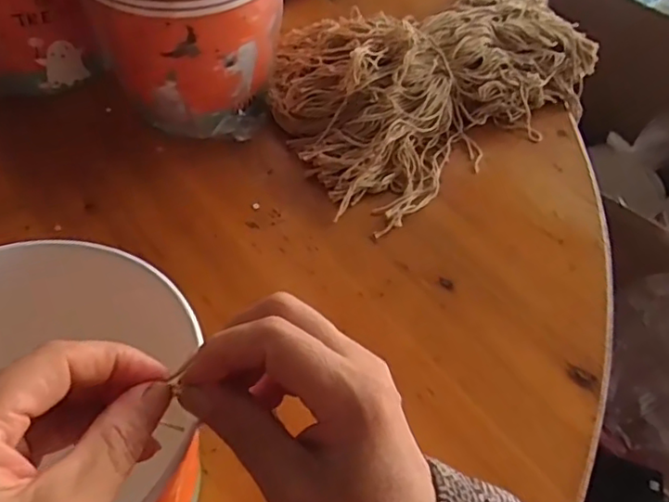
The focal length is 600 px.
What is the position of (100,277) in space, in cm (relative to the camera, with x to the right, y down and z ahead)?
(-11.4, 1.3, 29.7)

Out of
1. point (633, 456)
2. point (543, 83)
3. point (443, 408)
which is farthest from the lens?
point (633, 456)

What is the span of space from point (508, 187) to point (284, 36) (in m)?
0.292

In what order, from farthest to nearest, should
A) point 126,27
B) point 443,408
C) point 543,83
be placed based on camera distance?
1. point 543,83
2. point 126,27
3. point 443,408

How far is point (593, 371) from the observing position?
42.6cm

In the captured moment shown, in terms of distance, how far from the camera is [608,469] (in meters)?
0.622

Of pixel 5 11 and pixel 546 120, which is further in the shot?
pixel 546 120

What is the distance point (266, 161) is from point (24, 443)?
35.0 cm

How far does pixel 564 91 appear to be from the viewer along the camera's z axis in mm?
604

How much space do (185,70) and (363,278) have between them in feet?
0.723

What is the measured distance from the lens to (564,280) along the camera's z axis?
47.2 centimetres

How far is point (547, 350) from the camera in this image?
17.08 inches

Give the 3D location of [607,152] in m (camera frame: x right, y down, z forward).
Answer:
(0.430, -0.155, 0.930)

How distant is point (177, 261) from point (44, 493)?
29.5cm

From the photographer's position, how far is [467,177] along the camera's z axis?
53.8 cm

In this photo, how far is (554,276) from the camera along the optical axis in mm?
475

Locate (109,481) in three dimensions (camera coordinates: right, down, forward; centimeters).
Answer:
(-7.3, 7.5, 19.9)

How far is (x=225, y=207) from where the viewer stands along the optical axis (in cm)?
50.4

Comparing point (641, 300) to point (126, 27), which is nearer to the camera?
point (126, 27)

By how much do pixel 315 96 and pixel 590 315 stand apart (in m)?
0.295

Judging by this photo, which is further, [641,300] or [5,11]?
[641,300]

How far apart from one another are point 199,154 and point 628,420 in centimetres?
52.4

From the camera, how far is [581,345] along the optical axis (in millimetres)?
438
